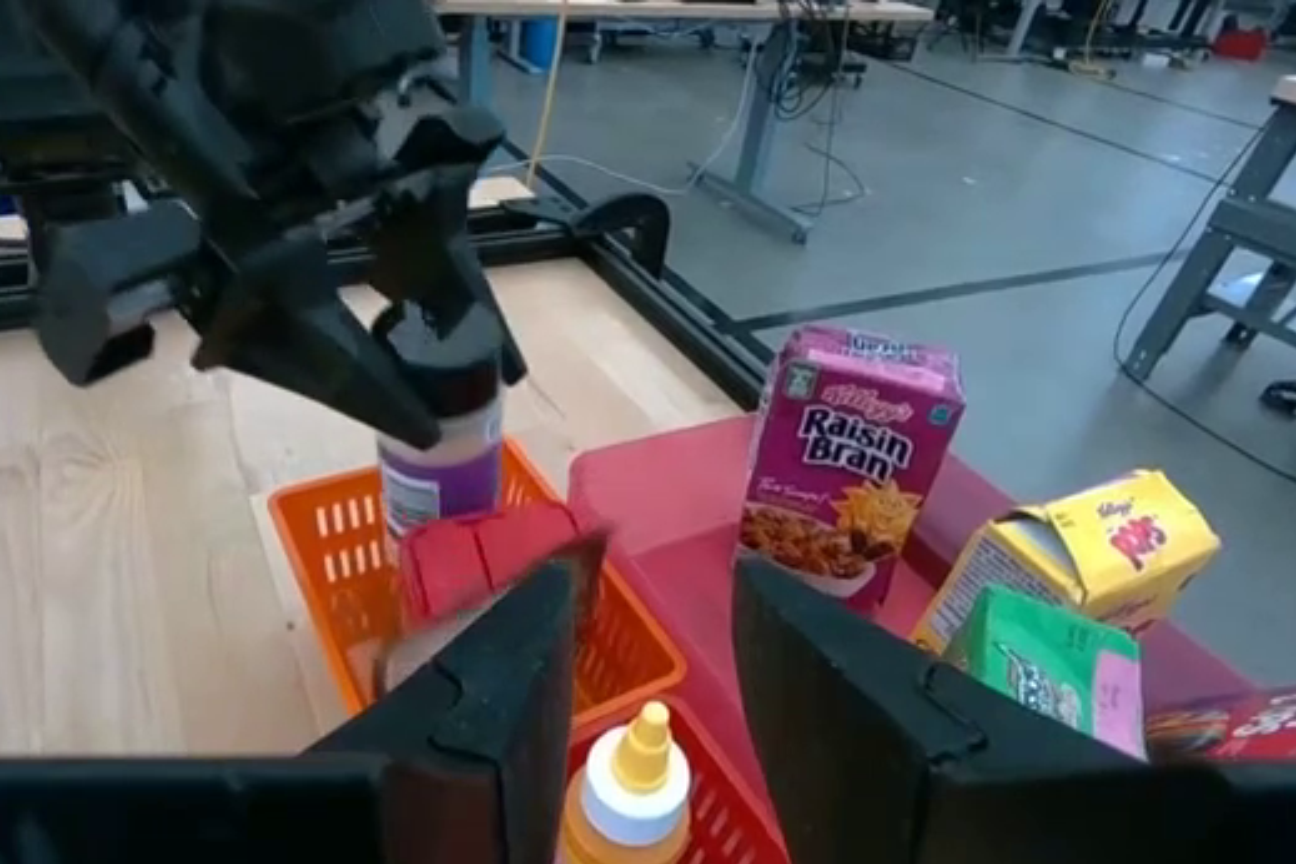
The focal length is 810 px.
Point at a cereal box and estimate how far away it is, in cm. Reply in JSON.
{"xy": [857, 415], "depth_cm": 33.3}
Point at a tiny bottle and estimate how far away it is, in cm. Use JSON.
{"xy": [625, 810], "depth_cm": 19.9}
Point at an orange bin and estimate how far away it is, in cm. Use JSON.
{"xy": [325, 510], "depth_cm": 34.8}
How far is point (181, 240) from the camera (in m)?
0.214
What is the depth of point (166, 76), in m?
0.237
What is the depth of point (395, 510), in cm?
29.4
